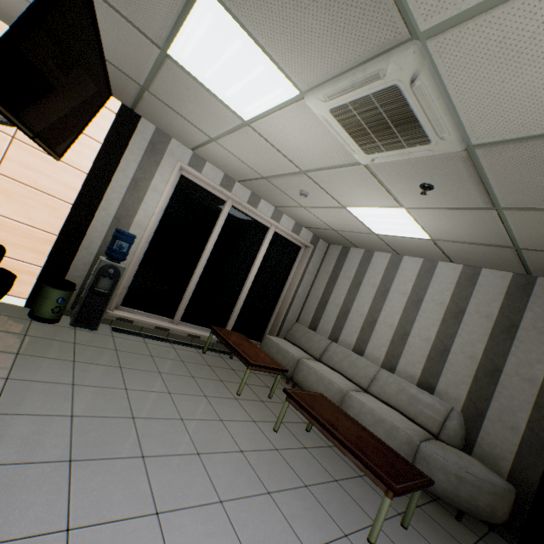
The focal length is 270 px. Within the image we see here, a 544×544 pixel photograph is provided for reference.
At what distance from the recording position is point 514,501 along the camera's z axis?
3307mm

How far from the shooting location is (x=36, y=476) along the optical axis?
1.69 metres

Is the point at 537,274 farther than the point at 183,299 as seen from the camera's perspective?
No

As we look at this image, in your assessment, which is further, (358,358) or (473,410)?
(358,358)

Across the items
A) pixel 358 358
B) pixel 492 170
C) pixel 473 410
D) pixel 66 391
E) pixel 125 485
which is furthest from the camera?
pixel 358 358

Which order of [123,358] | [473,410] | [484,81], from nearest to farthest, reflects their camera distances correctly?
[484,81]
[123,358]
[473,410]

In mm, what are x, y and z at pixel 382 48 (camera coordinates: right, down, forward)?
(691, -1390, 1694)

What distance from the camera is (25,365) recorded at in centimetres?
265

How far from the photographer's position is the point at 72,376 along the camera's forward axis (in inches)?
111

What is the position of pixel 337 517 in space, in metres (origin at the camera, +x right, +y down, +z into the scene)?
(0.58, 2.20, 2.44)

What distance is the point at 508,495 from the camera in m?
3.25

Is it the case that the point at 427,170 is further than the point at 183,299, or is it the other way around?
the point at 183,299

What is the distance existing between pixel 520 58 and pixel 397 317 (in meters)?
4.33

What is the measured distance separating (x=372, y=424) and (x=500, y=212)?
3.22 m

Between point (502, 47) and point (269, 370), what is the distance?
4134mm

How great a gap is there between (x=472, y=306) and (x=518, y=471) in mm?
2149

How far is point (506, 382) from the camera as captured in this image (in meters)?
3.73

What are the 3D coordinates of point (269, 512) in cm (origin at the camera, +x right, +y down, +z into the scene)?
(-2, 192, 217)

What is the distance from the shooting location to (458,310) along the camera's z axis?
444 cm

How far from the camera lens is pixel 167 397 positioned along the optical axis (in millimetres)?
3168

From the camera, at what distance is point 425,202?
3209 millimetres

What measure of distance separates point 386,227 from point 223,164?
2.97 metres

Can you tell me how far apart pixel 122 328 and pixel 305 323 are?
13.1ft
